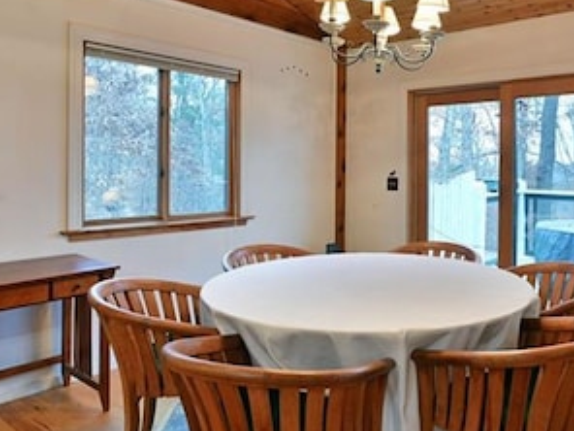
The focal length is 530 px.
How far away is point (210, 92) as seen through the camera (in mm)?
4100

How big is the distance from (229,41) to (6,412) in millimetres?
2709

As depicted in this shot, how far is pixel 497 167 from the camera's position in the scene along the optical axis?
13.1ft

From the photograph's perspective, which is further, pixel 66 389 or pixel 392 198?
pixel 392 198

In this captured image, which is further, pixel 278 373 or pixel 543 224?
pixel 543 224

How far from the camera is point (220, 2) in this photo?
13.0ft

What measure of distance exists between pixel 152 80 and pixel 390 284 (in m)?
2.35

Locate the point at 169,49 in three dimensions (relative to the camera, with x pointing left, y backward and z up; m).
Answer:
(0.77, -3.74, 1.15)

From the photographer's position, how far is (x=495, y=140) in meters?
3.98

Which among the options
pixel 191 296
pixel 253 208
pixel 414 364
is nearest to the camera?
pixel 414 364

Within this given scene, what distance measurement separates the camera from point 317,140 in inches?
189

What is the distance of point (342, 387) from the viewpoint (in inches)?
61.2

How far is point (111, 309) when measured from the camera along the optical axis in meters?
2.13

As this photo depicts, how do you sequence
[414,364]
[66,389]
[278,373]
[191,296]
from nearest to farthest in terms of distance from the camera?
1. [278,373]
2. [414,364]
3. [191,296]
4. [66,389]

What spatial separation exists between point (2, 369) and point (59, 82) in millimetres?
1633

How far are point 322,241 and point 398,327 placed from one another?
3.23 m

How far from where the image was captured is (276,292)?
87.7 inches

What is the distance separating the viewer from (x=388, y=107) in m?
4.59

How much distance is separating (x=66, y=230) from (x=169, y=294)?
1.16 meters

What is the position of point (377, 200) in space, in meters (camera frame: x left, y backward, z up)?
(-0.85, -4.78, 0.14)

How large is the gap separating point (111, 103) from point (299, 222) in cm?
186

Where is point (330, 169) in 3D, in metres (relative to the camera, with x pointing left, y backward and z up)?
(-0.44, -4.96, 0.44)

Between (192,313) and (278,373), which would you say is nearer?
(278,373)
